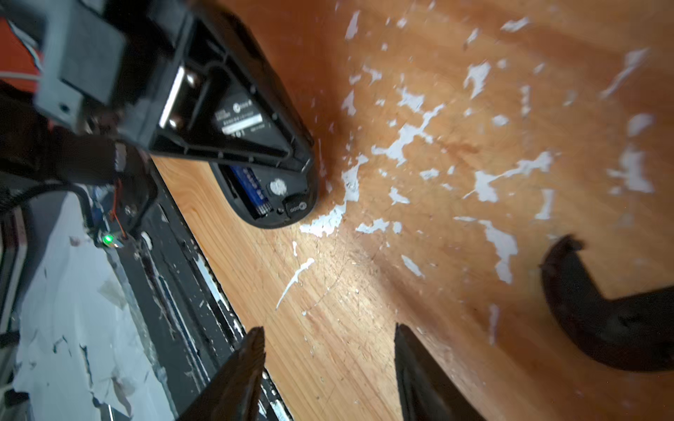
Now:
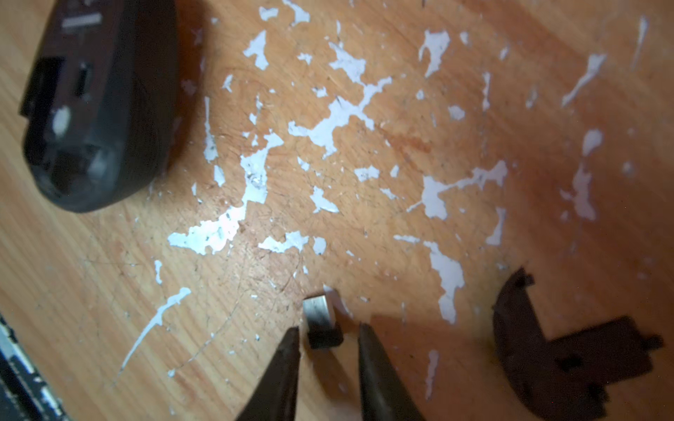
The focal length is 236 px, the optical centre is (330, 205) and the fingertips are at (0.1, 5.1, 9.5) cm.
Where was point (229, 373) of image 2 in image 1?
[339, 315]
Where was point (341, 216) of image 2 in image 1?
[412, 206]
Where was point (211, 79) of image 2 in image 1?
[321, 126]
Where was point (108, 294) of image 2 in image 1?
[267, 262]
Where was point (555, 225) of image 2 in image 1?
[606, 199]
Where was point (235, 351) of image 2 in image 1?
[343, 300]
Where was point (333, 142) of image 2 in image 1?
[403, 155]
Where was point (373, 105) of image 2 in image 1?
[431, 125]
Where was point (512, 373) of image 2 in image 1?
[566, 323]
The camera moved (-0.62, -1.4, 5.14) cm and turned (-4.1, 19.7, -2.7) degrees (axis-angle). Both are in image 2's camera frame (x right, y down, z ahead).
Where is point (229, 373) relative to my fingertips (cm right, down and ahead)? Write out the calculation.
Match in image 1: (339, 315)
Lens distortion: small
With the camera's turn undone = (339, 315) rotated by (4.1, -19.7, 2.7) degrees = (251, 298)
Disparity in y = 298 − 373 = -75 px
Pixels from centre = 298 − 205 = 93 px
Depth = (focal length × move down − pixels from centre × move ahead) ÷ disparity = (236 × (-1.4) − 93 × 5.14) ÷ (-75) = (-330.4 − 478.02) ÷ (-75) = -808.42 ÷ (-75) = 10.8 cm
Right of the camera ≈ -4.6 cm
Down from the camera ≈ 7.2 cm
From the fingertips = (right, down, depth) − fingertips = (-4.6, 7.2, 10.8) − (0.1, 5.1, 9.5) = (-4.7, 2.1, 1.3) cm
Between the fingers? no
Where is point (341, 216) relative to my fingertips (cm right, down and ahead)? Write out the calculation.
Match in image 1: (412, 206)
Lens distortion: small
With the camera's turn undone = (412, 206) rotated by (4.1, -19.7, 2.7) degrees = (328, 191)
Disparity in y = 191 − 216 = -25 px
Pixels from centre = 191 − 205 = -14 px
Depth = (focal length × move down − pixels from centre × move ahead) ÷ disparity = (236 × (-1.4) − (-14) × 5.14) ÷ (-25) = (-330.4 − (-71.96)) ÷ (-25) = -258.44 ÷ (-25) = 10.3 cm
Right of the camera = (x − centre x) × depth ÷ focal length = (341 − 330) × 10.3 ÷ 236 = 0.5 cm
Down from the camera = (y − centre y) × depth ÷ focal length = (216 − 205) × 10.3 ÷ 236 = 0.5 cm
From the fingertips = (right, down, depth) − fingertips = (0.5, 0.5, 10.3) − (0.1, 5.1, 9.5) = (0.4, -4.6, 0.8) cm
Between the fingers? no
